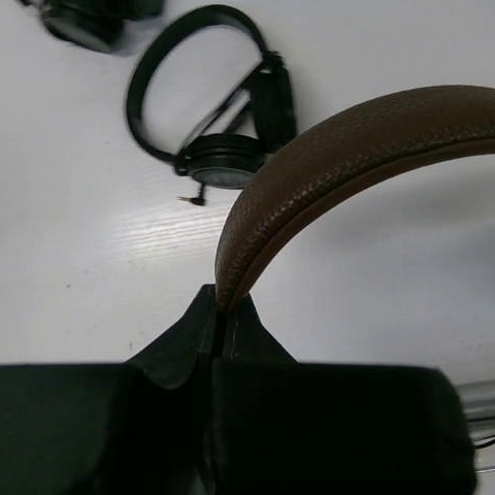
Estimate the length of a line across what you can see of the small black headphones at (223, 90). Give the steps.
Real size ~ 13.4 cm
Edges: (152, 155), (268, 50)
Size in pixels = sqrt((268 - 152)**2 + (155 - 50)**2) = 156 px
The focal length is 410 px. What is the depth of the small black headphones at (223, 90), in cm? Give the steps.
Distance = focal length * real size / size in pixels = 410 * 13.4 / 156 = 35.2 cm
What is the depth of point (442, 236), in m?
0.367
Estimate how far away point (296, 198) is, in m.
0.095
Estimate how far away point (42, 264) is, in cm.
42.8
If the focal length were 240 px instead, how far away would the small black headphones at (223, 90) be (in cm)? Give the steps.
Distance = focal length * real size / size in pixels = 240 * 13.4 / 156 = 20.6 cm
